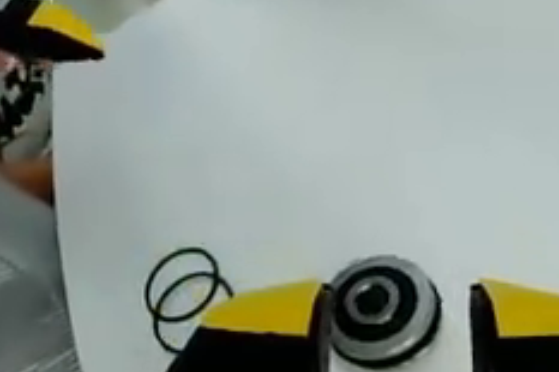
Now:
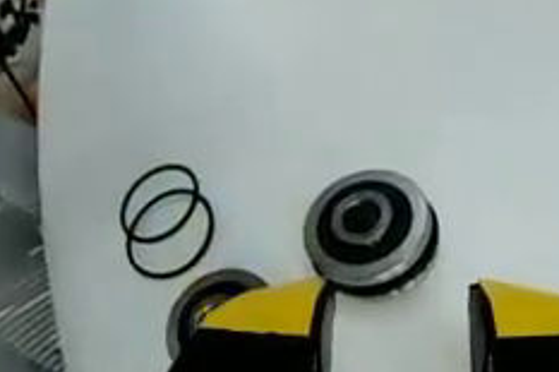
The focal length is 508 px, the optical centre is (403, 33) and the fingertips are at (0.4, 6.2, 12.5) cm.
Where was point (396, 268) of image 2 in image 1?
[405, 343]
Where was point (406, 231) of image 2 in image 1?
[412, 311]
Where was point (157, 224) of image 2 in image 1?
[181, 305]
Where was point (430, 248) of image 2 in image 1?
[435, 323]
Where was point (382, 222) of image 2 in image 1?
[391, 304]
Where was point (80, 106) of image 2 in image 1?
[96, 188]
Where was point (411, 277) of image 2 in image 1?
[418, 349]
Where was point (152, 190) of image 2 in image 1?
[174, 273]
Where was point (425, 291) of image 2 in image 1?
[432, 359]
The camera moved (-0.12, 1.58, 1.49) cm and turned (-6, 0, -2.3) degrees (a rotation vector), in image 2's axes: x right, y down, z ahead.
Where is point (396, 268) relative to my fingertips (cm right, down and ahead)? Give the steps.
Match in image 1: (405, 343)
Lens distortion: too large to triangulate
Estimated depth ≈ 13.7 cm
Right of the camera ≈ -0.2 cm
Down from the camera ≈ 6.9 cm
From the fingertips = (right, down, depth) - fingertips = (-0.2, 6.9, 13.7) - (0.4, 6.2, 12.5) = (-0.6, 0.7, 1.2) cm
Is that point where the fingertips would close? maybe
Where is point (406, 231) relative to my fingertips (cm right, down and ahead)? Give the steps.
Match in image 1: (412, 311)
Lens distortion: too large to triangulate
Estimated depth ≈ 14.5 cm
Right of the camera ≈ 0.1 cm
Down from the camera ≈ 6.0 cm
From the fingertips = (right, down, depth) - fingertips = (0.1, 6.0, 14.5) - (0.4, 6.2, 12.5) = (-0.3, -0.2, 2.0) cm
Is that point where the fingertips would close? no
